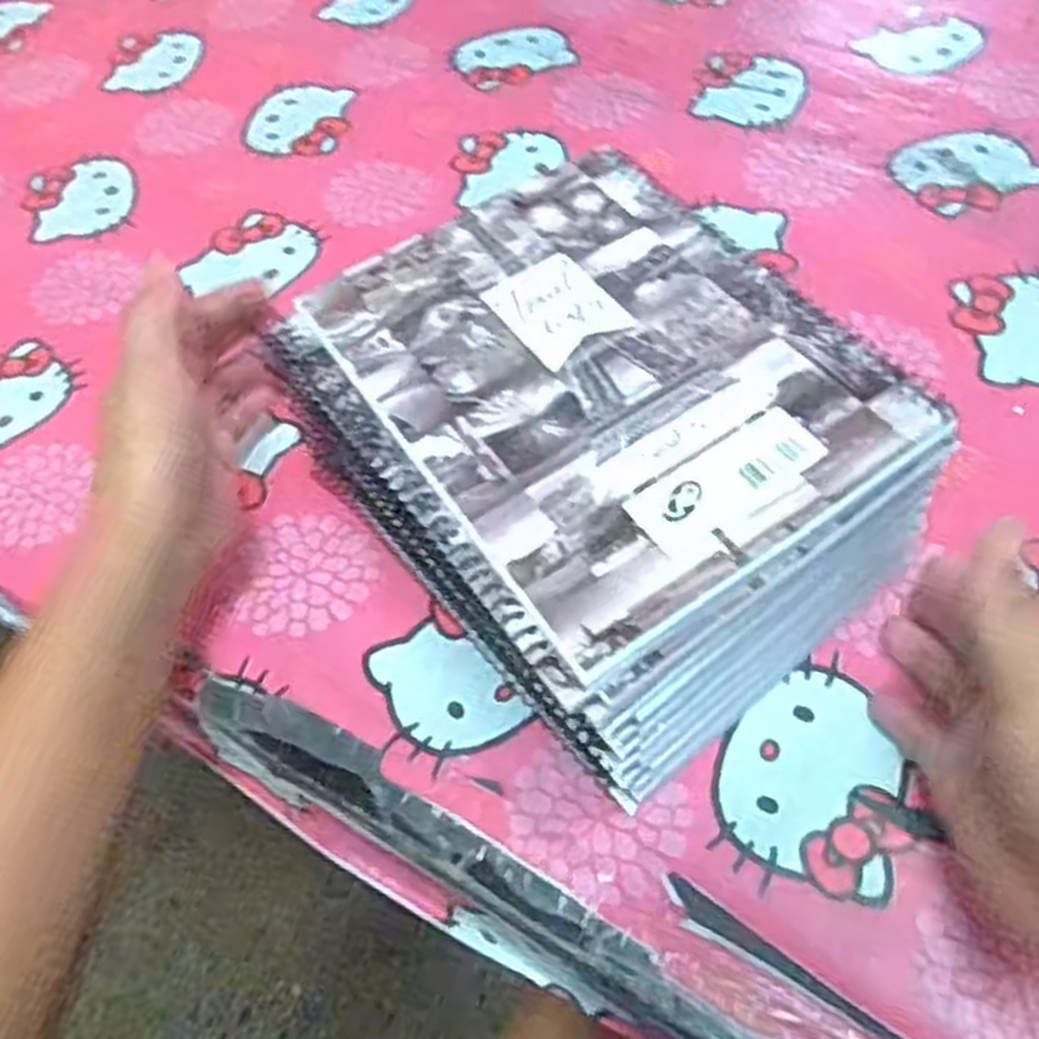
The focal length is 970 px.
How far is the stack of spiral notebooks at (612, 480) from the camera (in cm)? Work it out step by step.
Opposite edges: (428, 230), (813, 654)
True span ~ 21.8 cm
Span in the image = sqrt((813 - 428)**2 + (654 - 230)**2) = 573 px
Depth = focal length * true span / span in the image = 970 * 21.8 / 573 = 36.9 cm
